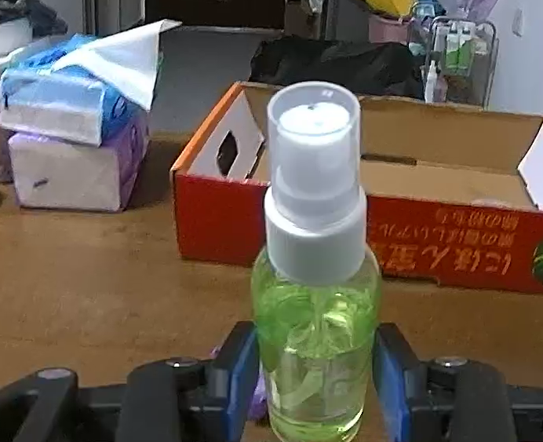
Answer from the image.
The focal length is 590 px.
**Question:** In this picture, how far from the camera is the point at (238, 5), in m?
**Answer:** I'd say 4.567 metres.

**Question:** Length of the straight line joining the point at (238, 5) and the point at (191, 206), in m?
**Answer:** Around 4.514 metres.

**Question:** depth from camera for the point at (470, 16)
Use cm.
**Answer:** Maybe 221.6 centimetres.

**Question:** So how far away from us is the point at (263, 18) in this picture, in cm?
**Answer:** The point at (263, 18) sits about 462.1 centimetres away.

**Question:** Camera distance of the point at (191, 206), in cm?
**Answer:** It's about 40.7 centimetres away.

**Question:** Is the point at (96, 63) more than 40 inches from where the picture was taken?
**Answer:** no

